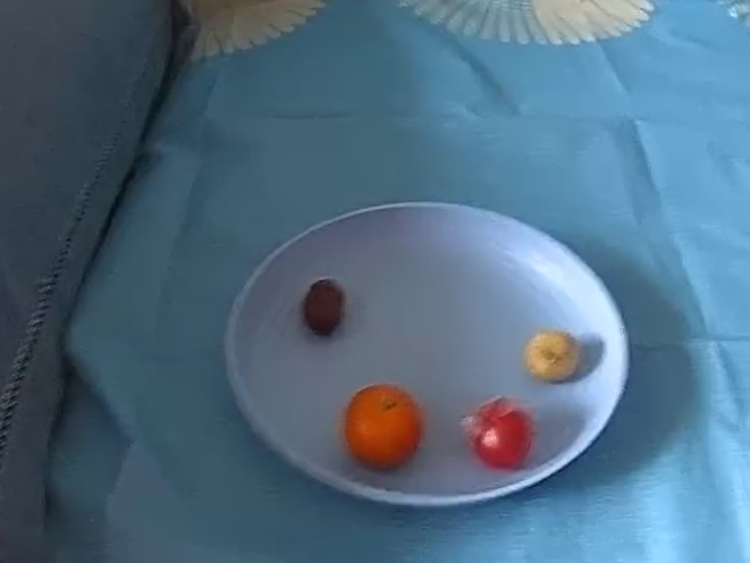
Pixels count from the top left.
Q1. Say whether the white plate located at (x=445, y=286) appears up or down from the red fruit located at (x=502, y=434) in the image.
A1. up

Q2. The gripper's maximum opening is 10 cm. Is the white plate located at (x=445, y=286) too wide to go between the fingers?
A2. yes

